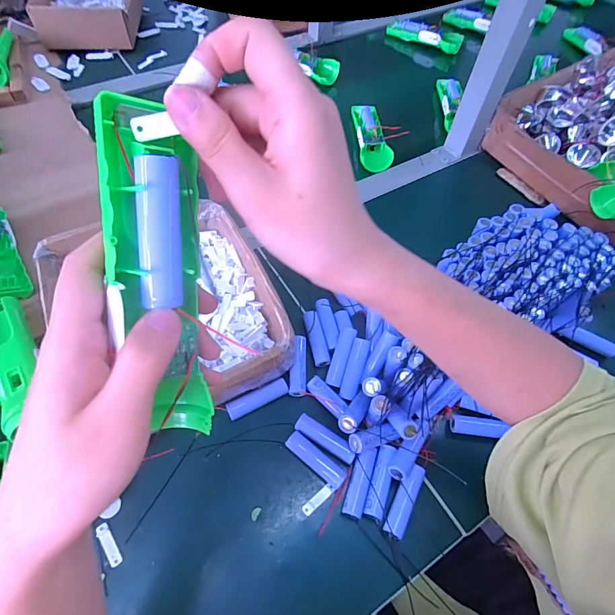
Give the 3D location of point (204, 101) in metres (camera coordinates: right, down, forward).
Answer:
(-0.042, -0.084, 0.160)

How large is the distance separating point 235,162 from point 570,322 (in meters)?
0.403

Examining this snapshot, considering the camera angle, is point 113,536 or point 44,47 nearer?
point 113,536

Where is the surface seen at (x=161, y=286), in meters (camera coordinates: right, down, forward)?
(-0.065, -0.010, 0.176)

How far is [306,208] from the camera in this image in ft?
0.562

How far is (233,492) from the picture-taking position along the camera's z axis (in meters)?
0.374

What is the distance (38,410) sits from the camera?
5.88 inches

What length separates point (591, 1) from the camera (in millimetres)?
999

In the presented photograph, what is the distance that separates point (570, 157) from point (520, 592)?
589 millimetres

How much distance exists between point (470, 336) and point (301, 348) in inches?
9.14

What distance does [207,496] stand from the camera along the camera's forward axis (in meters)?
0.374

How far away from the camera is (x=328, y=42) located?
0.858 metres

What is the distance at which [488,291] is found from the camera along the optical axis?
42.9 centimetres

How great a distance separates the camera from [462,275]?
444mm

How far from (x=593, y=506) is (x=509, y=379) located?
80mm

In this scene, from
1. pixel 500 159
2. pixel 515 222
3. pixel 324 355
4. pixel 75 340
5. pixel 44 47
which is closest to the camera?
pixel 75 340

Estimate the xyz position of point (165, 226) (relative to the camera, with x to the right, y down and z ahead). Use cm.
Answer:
(-6.2, -3.6, 17.3)

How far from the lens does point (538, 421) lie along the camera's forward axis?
0.897ft

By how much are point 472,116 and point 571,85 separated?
0.787ft

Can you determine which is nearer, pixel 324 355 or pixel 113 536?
pixel 113 536

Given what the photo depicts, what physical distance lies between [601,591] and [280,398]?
28.4 centimetres

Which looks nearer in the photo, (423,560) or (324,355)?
(423,560)

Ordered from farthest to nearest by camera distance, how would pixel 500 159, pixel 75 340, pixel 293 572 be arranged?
pixel 500 159, pixel 293 572, pixel 75 340
